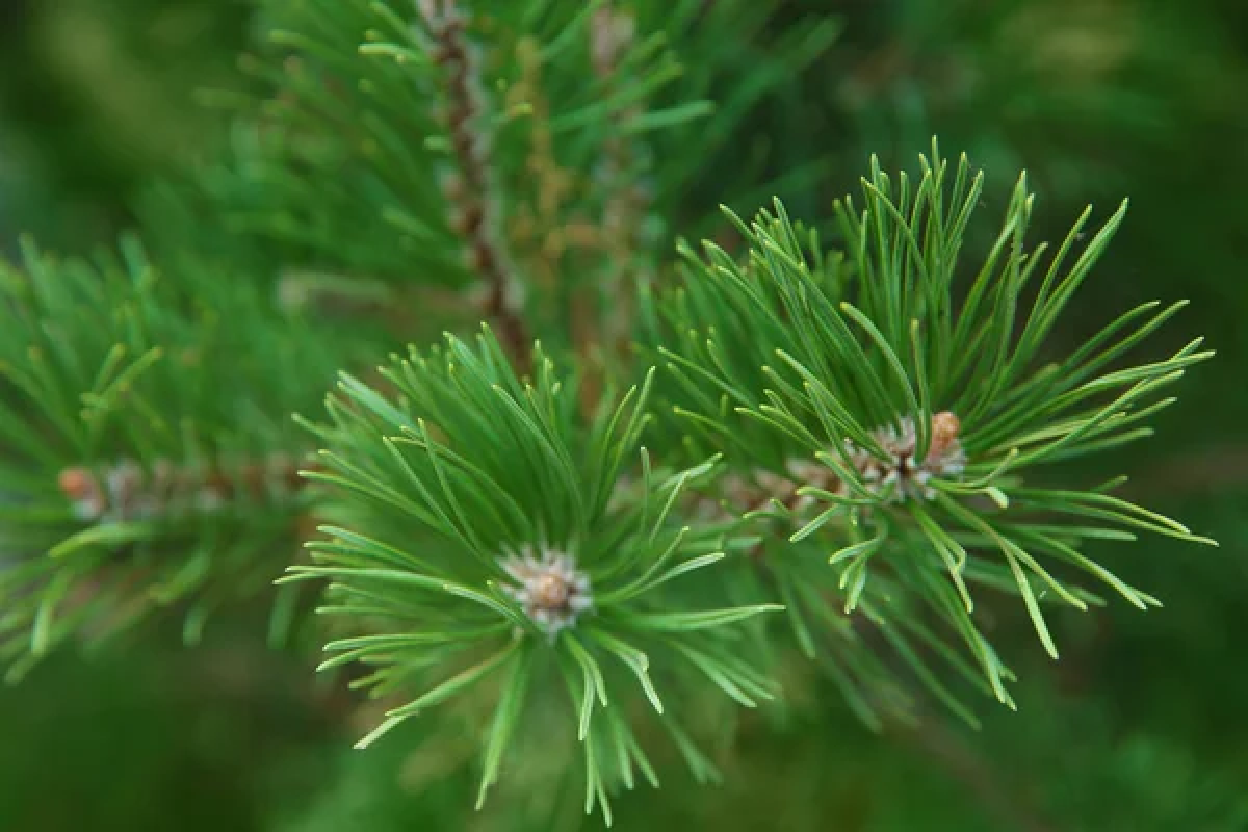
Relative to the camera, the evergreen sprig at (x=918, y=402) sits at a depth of 29cm.
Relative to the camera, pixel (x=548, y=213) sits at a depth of 36cm.
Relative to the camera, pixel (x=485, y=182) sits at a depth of 34cm.
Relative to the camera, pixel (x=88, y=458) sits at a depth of 34cm.
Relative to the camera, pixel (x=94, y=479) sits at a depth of 35cm.
